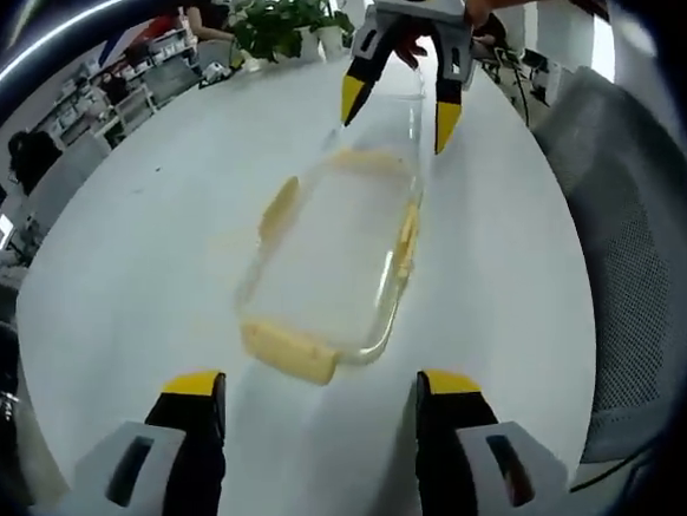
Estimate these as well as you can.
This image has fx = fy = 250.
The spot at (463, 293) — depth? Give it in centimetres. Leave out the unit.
15.5
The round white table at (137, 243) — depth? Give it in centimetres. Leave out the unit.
23.0
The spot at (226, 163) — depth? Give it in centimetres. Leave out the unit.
28.5
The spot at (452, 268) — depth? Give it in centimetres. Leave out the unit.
16.6
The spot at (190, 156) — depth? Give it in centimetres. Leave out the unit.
32.7
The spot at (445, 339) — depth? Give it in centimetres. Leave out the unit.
14.0
